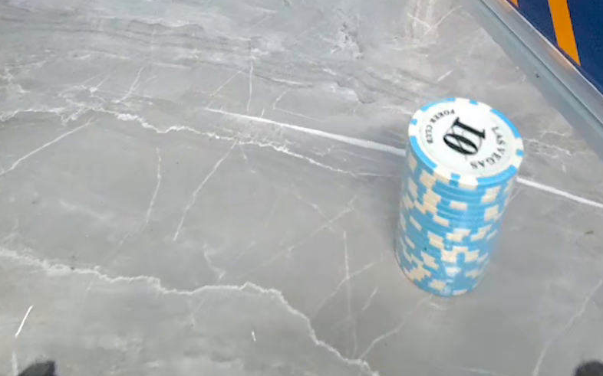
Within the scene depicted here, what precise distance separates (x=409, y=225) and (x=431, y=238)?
0.46 inches

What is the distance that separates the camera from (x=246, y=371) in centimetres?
20.5

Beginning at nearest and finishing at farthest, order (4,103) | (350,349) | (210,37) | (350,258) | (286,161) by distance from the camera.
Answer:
(350,349)
(350,258)
(286,161)
(4,103)
(210,37)

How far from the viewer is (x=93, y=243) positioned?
0.24 m

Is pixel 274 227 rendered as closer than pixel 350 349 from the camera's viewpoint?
No

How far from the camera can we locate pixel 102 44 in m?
0.33

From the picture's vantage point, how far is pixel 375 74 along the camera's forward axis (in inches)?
12.18

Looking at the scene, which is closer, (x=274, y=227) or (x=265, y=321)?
(x=265, y=321)

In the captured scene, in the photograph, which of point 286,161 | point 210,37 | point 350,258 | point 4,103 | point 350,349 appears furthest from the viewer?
point 210,37

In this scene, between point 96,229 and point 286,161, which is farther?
point 286,161

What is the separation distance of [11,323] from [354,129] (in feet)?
0.57

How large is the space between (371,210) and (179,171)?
0.320ft

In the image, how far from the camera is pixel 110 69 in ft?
1.03

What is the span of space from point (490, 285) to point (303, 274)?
7.9 centimetres

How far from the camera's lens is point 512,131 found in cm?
18.3

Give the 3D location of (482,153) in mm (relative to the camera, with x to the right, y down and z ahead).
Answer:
(63, -12, 177)

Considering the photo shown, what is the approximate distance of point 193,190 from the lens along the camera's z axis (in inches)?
10.07

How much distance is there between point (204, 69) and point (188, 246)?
4.71 inches

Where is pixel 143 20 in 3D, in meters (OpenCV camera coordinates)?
(-0.109, -0.109, 0.346)

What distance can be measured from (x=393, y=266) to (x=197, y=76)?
0.525 ft

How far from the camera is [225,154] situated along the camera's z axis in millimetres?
271

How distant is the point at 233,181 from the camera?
0.850 feet

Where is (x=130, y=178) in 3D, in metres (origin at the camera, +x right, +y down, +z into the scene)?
(-0.085, -0.006, 0.262)
